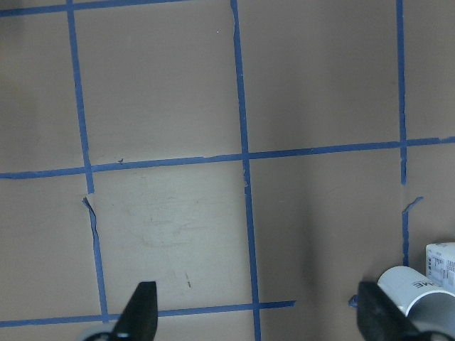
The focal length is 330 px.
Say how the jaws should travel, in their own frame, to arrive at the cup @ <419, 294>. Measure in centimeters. 23.5 centimetres to the right; 13.3 centimetres down; 25.9 centimetres forward
